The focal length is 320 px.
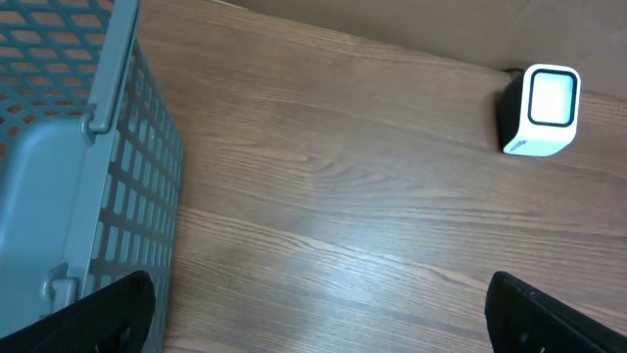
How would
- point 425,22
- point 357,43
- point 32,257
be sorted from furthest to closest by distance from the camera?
point 357,43 > point 425,22 > point 32,257

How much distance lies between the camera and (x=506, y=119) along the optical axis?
1.695 ft

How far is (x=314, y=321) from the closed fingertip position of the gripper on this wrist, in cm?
37.3

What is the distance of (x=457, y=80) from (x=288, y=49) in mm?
307

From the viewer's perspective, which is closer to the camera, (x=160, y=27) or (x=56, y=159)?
(x=56, y=159)

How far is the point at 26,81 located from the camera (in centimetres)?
39.7

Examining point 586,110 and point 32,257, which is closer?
point 32,257

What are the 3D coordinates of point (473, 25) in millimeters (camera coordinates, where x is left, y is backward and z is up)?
(-260, -517, 248)

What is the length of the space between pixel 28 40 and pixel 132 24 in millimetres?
205

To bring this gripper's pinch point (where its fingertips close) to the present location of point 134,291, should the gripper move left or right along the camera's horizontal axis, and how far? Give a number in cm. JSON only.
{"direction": "left", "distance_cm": 4.8}

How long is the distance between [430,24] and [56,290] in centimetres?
58.9

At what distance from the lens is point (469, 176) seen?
51.0 centimetres

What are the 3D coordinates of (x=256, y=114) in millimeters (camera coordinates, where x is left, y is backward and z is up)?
(97, -523, 104)

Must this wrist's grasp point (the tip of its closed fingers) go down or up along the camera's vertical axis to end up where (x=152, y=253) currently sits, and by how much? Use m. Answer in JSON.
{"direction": "down", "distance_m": 0.049}

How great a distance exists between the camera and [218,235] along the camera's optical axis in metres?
0.459

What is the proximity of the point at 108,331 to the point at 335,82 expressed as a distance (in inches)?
20.58

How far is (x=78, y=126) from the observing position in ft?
1.596

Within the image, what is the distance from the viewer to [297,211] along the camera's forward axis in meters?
0.477

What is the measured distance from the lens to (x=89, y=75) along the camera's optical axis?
0.390 m

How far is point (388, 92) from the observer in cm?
55.1

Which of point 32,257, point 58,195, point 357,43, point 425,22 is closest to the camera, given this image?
point 32,257

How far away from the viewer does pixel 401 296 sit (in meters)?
0.447

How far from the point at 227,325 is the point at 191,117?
0.321m

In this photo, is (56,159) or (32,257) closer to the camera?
(32,257)

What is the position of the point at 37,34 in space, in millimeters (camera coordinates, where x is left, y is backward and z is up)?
(306, -347, 157)

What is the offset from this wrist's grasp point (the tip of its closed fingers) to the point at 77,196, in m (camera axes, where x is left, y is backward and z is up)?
(0.149, -0.104, 0.022)

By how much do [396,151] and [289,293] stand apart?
0.898ft
